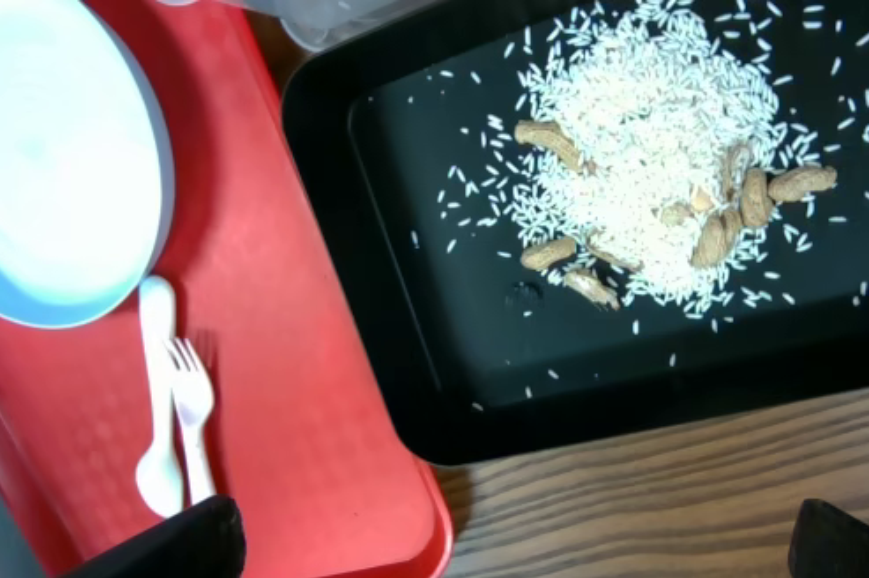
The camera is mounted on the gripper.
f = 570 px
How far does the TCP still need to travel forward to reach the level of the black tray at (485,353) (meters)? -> 0.181 meters.
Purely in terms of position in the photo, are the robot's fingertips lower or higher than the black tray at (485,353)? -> Lower.
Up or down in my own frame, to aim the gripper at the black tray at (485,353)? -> Down.
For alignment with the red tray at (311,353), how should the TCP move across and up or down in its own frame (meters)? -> Left 0.111 meters, down 0.074 meters.
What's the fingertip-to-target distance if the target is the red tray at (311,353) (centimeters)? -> 23.9 centimeters.
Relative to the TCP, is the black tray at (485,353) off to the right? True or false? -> False.
